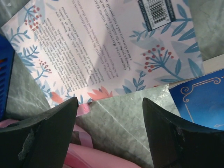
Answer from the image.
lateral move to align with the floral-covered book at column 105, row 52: left 0.5cm
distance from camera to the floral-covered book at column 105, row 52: 14.2cm
